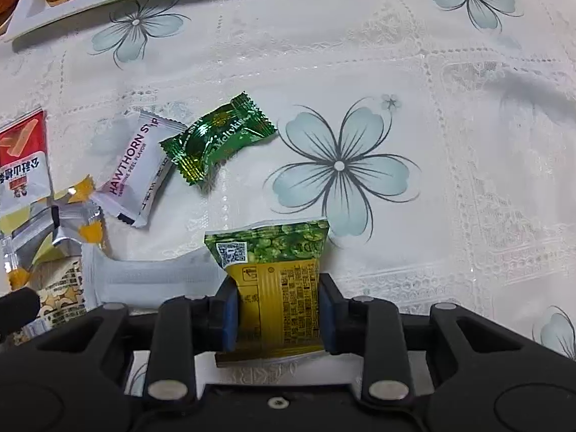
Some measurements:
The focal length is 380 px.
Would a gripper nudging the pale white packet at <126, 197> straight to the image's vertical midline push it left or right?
right
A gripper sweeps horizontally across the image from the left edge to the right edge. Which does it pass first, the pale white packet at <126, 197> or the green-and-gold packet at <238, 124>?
the pale white packet
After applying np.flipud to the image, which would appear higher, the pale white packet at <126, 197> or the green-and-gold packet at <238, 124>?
the pale white packet
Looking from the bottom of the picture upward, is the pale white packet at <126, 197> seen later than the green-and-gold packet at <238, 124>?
no
